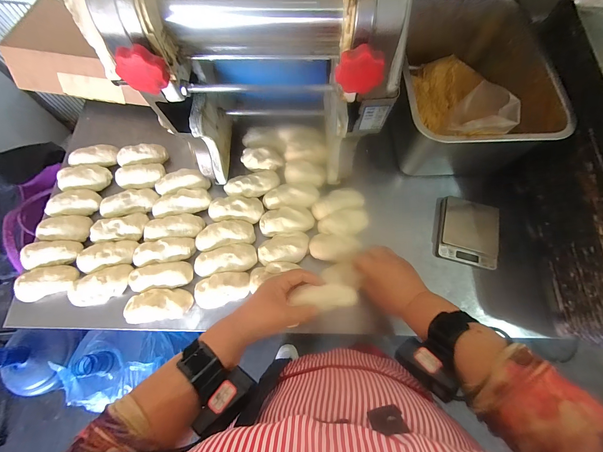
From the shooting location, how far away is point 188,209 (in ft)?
1.722

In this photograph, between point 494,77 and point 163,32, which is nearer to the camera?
point 163,32

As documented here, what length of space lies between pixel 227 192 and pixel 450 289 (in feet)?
1.487

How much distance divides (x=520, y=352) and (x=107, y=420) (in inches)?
16.47

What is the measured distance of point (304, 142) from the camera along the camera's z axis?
21.28 inches

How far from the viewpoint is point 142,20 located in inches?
9.81

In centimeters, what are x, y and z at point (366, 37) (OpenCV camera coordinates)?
(6.1, -17.6, 25.7)

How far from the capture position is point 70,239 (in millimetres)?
505

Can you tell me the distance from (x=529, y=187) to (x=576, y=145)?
0.346 feet

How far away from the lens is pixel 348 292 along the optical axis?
0.393m

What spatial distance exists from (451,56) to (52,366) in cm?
134.6

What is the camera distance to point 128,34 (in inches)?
10.17

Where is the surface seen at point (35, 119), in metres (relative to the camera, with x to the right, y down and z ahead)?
(-0.992, -0.398, 1.022)

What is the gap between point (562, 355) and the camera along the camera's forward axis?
1192 mm

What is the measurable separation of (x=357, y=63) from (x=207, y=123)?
264mm

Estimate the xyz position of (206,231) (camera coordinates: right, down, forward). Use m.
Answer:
(-0.174, 0.009, 0.502)

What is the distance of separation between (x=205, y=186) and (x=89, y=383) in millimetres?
753

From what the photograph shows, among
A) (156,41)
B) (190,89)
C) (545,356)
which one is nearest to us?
(156,41)

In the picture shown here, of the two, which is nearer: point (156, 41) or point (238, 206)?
point (156, 41)

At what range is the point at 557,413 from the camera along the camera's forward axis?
23.6 cm

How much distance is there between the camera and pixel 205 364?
0.308m

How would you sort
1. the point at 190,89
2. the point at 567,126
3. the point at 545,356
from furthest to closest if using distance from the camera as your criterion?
the point at 545,356 → the point at 567,126 → the point at 190,89

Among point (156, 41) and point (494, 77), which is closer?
point (156, 41)
